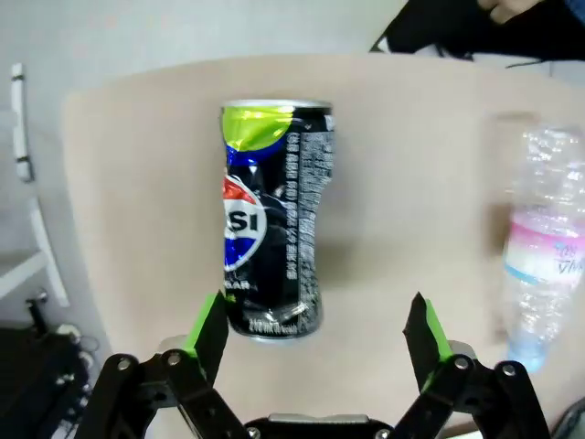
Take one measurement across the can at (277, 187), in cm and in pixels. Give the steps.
Physical span ≈ 10.3 cm
Edges: (277, 100), (277, 338)
Apparent span = 338 - 100 = 238 px
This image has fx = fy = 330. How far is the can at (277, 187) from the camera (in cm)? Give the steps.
Depth = focal length * physical span / apparent span = 330 * 10.3 / 238 = 14.3 cm
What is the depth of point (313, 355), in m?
0.202
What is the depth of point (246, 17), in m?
0.813
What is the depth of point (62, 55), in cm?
82.7
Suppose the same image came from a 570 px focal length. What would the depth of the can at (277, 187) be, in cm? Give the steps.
Depth = focal length * physical span / apparent span = 570 * 10.3 / 238 = 24.7 cm
